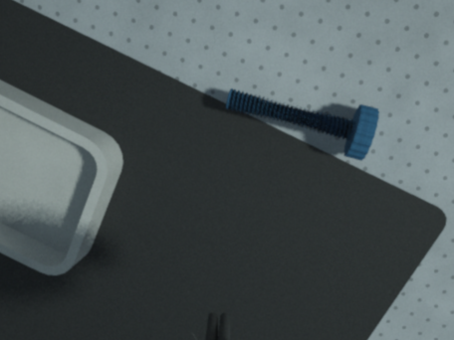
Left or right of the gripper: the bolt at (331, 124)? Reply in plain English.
Compared with the jaws, the bolt at (331, 124) is off to the right.

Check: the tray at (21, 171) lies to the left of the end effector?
Yes

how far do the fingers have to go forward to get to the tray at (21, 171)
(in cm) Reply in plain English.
The along-axis distance from the fingertips to the tray at (21, 171) works out to 13.5 centimetres.

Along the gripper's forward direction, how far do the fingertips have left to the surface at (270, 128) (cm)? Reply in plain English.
The axial distance from the jaws to the surface at (270, 128) is 12.4 centimetres.

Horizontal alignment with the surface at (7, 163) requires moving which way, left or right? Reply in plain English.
To bring the tool in line with the surface at (7, 163), nudge it left.

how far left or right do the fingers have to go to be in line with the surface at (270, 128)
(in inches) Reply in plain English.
The TCP must translate sideways to align with the surface at (270, 128), by 0.9 inches to the right.

